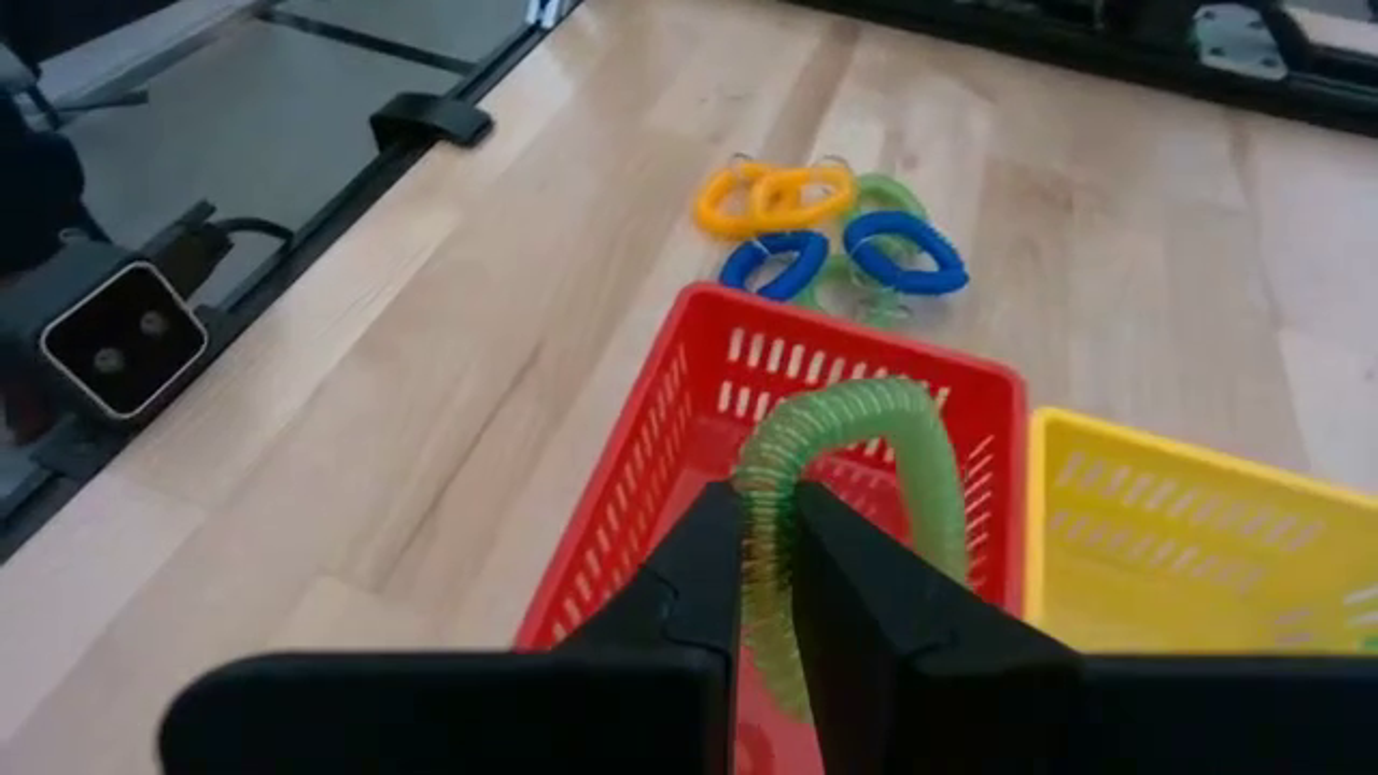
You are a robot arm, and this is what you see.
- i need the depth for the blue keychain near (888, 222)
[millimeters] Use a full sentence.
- The depth of the blue keychain near (888, 222) is 306mm.
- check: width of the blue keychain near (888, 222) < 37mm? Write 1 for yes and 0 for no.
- 0
